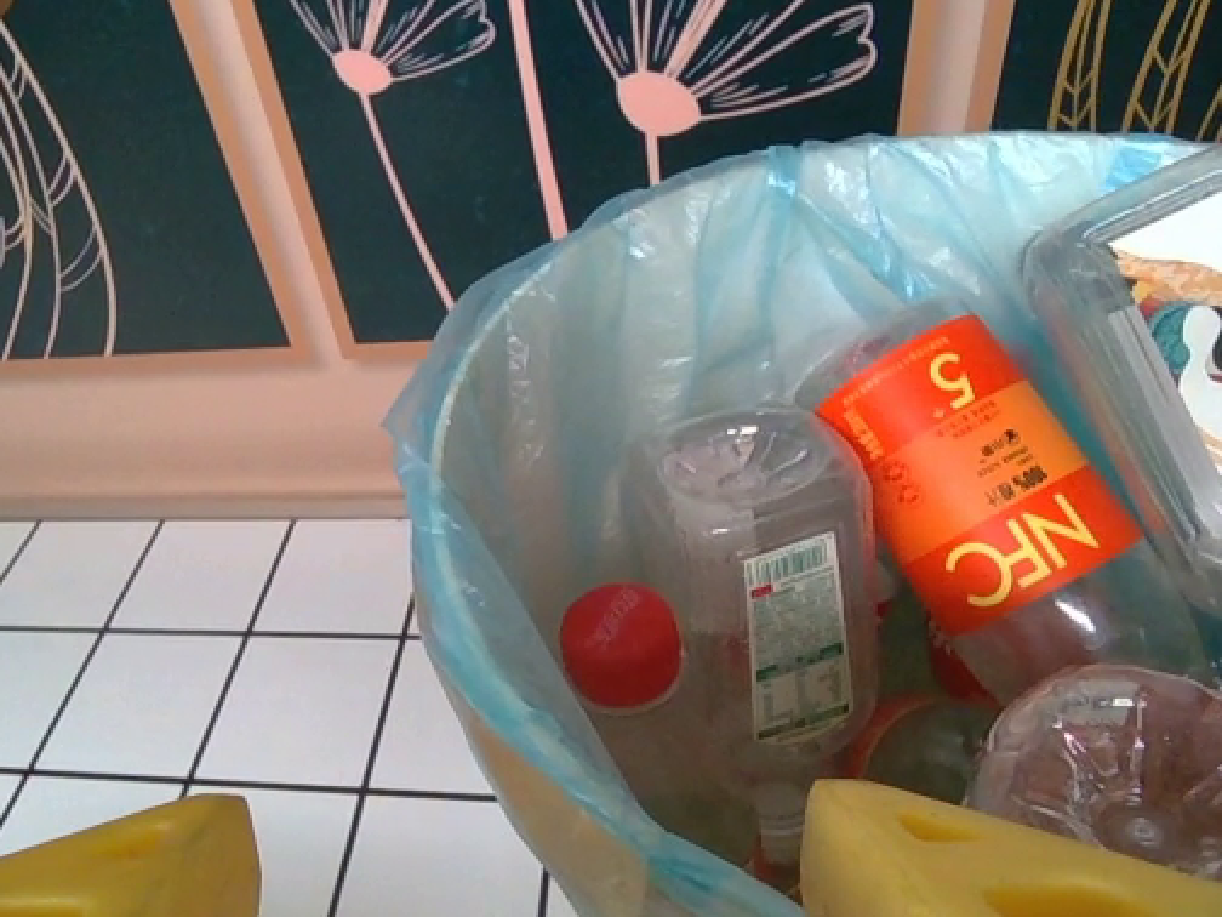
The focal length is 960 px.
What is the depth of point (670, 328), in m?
0.303
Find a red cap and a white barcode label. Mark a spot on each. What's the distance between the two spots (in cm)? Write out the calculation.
Red cap: pixel (624, 644), depth ≈ 24.2 cm
White barcode label: pixel (760, 597), depth ≈ 24.9 cm
Gap across the image ≈ 3.8 cm
Depth gap = 24.9 − 24.2 = 0.7 cm
Distance = √(gap across the image² + depth gap²) = √(3.8² + 0.7²) = 3.9 cm
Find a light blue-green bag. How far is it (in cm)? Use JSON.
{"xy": [651, 258], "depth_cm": 28.9}
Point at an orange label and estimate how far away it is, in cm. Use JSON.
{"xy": [978, 503], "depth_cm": 25.2}
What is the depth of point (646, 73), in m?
0.463
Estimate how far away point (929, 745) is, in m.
0.276
